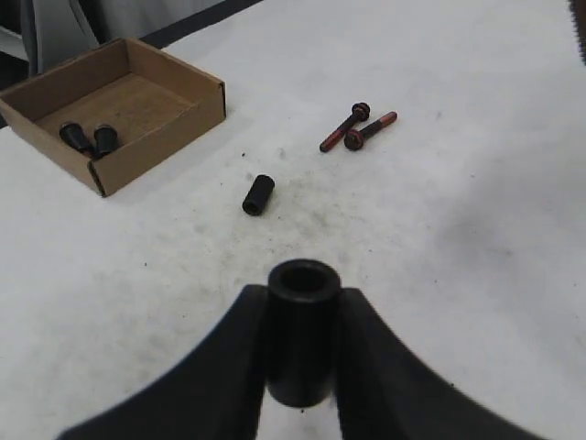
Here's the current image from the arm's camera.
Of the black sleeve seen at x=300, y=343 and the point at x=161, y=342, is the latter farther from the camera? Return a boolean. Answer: True
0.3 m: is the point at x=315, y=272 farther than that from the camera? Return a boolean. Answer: False
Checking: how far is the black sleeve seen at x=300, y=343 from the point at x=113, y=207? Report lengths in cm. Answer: 31.4
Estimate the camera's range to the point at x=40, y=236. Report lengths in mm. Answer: 356
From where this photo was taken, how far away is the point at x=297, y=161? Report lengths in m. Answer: 0.418
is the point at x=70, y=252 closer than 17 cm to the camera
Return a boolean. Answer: False
